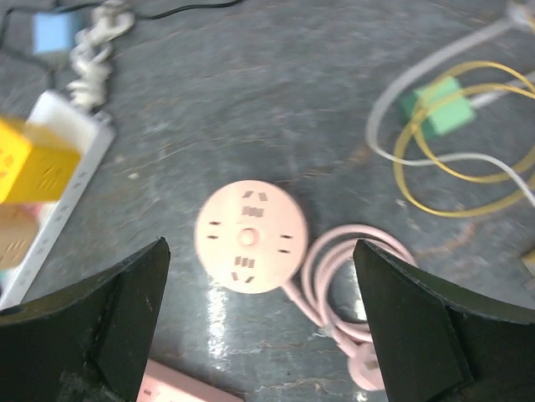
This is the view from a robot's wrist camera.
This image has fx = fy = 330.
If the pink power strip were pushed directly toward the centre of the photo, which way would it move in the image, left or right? right
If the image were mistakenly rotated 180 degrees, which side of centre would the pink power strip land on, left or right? right
